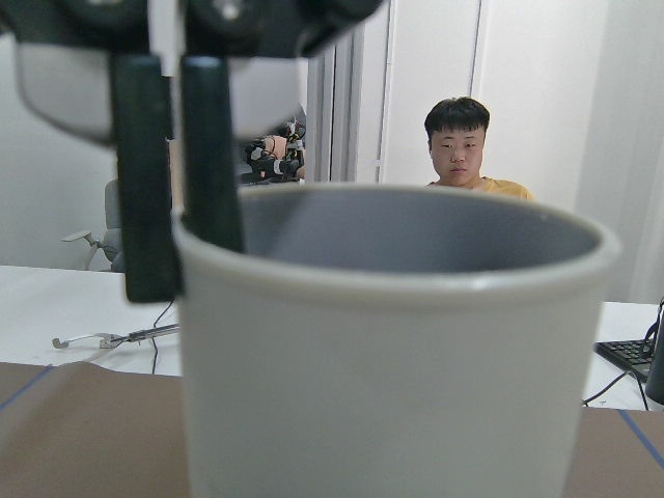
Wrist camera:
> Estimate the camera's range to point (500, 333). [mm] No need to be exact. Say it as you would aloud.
Seventy-seven millimetres
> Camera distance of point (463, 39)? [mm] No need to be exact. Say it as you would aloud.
Two thousand two hundred ninety millimetres
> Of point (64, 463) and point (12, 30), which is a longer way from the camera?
Point (64, 463)
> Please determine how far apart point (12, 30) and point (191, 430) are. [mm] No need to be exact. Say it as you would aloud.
One hundred sixteen millimetres
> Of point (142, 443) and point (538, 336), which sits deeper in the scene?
Point (142, 443)
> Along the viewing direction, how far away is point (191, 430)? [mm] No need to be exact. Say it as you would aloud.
One hundred forty-nine millimetres
